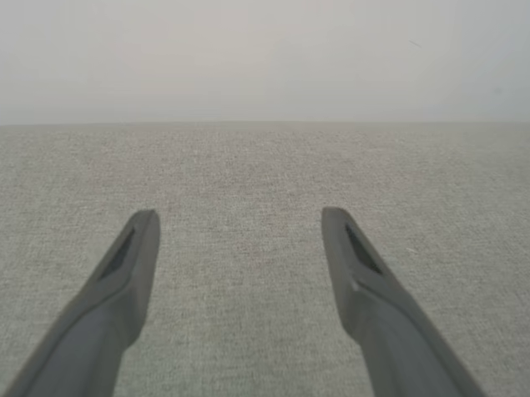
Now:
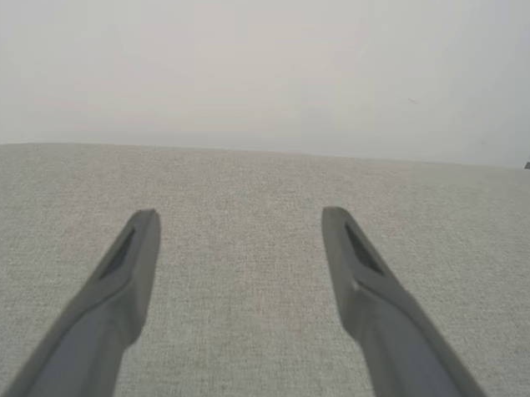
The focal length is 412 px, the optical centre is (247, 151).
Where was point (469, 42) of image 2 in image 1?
out of view
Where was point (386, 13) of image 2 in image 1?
out of view
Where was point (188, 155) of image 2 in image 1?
[122, 136]
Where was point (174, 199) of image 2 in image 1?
[91, 211]
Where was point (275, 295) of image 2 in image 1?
[243, 392]
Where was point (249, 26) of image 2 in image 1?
out of view
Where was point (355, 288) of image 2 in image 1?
on the gripper
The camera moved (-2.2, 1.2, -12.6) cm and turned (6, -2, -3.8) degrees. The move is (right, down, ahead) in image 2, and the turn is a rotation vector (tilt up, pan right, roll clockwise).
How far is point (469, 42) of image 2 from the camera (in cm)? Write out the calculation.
In image 1: out of view, so can't triangulate
Depth by eye ≈ 62.7 cm
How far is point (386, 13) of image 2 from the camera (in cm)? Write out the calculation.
In image 1: out of view, so can't triangulate
Depth by eye ≈ 60.1 cm
